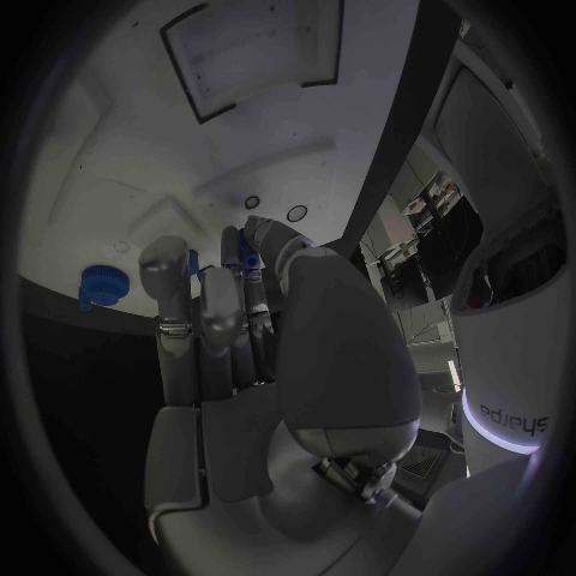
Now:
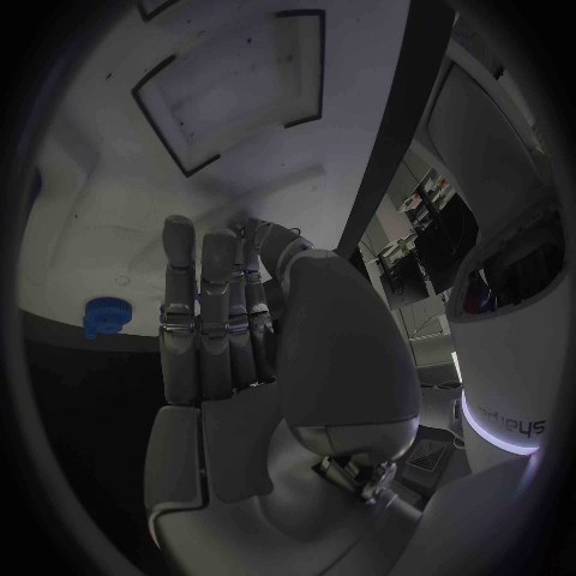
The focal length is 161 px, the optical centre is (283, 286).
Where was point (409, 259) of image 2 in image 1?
[411, 264]
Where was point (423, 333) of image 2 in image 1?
[420, 339]
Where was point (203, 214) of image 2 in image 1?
[210, 177]
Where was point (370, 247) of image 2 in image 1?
[371, 249]
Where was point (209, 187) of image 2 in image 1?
[219, 148]
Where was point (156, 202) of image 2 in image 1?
[163, 158]
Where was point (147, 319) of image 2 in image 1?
[143, 295]
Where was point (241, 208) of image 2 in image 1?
[250, 175]
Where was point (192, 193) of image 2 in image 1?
[201, 153]
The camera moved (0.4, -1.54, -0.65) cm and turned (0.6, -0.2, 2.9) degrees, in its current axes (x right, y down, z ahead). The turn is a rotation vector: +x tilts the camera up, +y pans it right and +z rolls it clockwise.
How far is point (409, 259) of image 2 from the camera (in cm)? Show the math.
In image 1: (411, 264)
Lens distortion: too large to triangulate
Depth ≈ 117.2 cm
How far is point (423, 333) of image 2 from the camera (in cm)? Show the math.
In image 1: (420, 339)
Lens distortion: too large to triangulate
Depth ≈ 242.0 cm
